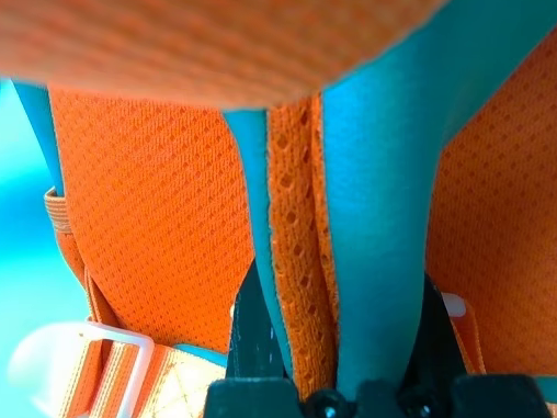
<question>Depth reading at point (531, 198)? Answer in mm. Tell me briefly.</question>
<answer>Close to 107 millimeters.</answer>
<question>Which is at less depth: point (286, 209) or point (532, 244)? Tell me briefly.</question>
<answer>Point (286, 209), by the look of it.</answer>
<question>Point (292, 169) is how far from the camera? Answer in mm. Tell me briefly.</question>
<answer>It's 60 millimeters away.</answer>
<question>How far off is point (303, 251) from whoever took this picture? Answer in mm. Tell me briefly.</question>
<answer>Depth: 64 millimeters.</answer>
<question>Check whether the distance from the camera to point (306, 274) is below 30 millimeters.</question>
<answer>no</answer>
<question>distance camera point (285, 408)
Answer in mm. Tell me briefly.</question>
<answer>Maybe 62 millimeters.</answer>
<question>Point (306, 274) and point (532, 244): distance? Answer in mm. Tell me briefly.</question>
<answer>Estimated: 78 millimeters.</answer>
